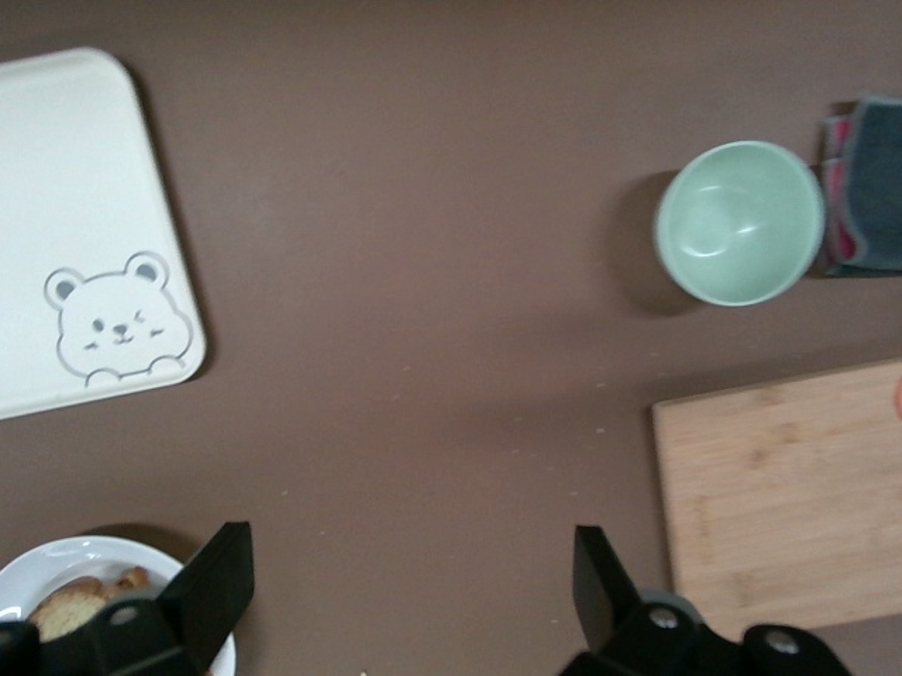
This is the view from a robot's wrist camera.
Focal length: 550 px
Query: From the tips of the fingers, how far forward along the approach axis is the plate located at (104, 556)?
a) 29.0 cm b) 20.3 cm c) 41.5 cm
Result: a
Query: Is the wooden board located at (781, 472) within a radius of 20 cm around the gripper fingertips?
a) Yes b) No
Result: b
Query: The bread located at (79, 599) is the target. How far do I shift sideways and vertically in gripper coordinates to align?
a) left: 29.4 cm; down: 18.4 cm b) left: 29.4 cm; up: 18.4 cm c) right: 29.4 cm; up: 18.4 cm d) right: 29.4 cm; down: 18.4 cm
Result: a
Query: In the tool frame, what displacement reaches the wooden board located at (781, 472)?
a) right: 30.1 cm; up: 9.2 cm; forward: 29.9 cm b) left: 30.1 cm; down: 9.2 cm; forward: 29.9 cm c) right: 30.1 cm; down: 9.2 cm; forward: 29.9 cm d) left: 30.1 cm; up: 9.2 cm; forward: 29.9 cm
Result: c
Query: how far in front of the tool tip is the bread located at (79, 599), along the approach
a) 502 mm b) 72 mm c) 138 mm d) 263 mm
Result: d
